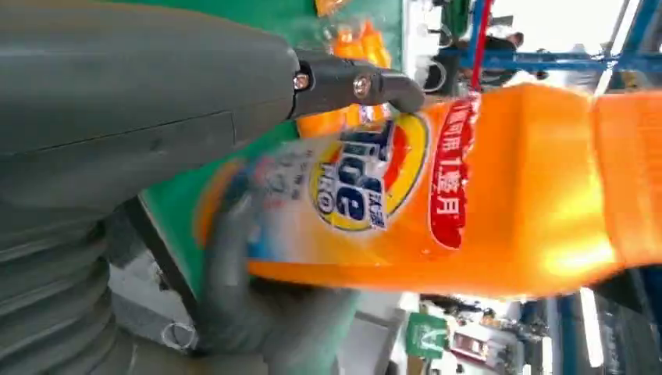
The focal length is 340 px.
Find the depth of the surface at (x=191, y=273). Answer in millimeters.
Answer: 330 mm
